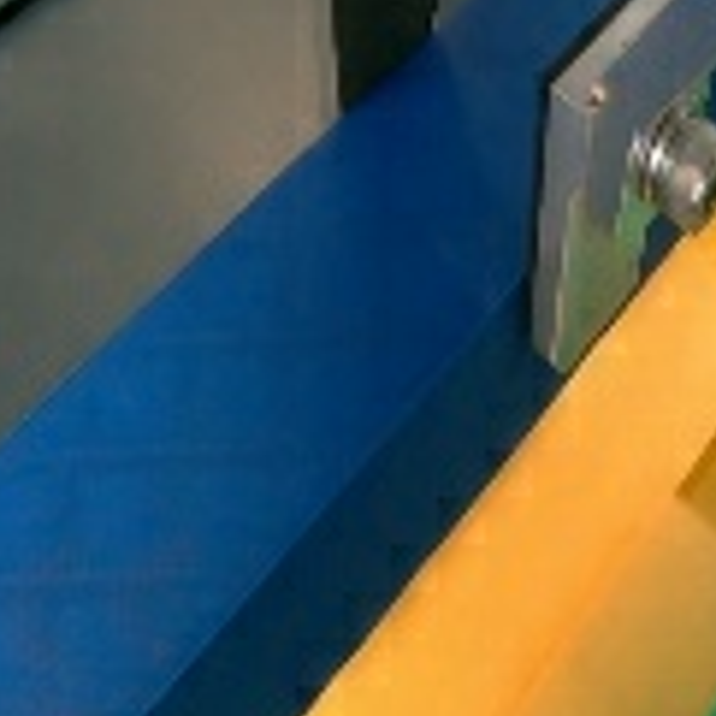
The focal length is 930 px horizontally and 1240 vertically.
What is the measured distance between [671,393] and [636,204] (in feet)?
0.388

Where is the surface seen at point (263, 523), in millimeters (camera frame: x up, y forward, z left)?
(-16, 120, 12)

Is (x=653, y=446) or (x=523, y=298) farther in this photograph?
(x=653, y=446)

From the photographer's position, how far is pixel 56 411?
0.428ft

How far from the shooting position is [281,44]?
39.1cm

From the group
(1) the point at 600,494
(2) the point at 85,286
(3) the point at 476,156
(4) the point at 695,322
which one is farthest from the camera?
(2) the point at 85,286

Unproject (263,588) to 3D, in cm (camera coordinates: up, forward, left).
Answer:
(-2.2, 11.7, 1.2)

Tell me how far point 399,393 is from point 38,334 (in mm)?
236

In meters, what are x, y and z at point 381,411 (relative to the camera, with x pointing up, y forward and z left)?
(-0.006, 0.126, -0.003)

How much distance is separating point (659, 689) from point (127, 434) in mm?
123

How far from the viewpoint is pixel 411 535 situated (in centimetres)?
14.1

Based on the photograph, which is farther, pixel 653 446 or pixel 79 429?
pixel 653 446

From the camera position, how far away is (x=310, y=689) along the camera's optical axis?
13.6 cm

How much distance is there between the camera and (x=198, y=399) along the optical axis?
0.425 feet

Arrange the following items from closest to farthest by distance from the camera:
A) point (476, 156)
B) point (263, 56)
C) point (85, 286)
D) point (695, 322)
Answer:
point (476, 156), point (695, 322), point (85, 286), point (263, 56)

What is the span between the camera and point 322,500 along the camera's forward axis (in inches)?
4.74

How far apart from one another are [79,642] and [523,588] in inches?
4.88

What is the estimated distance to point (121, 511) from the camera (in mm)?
122

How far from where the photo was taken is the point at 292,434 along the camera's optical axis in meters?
0.126

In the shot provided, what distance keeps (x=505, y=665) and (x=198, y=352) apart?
0.105 metres

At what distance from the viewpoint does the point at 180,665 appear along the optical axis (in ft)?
0.365

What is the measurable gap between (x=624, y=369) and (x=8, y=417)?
20.2 cm

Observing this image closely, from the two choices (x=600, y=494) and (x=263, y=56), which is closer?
(x=600, y=494)
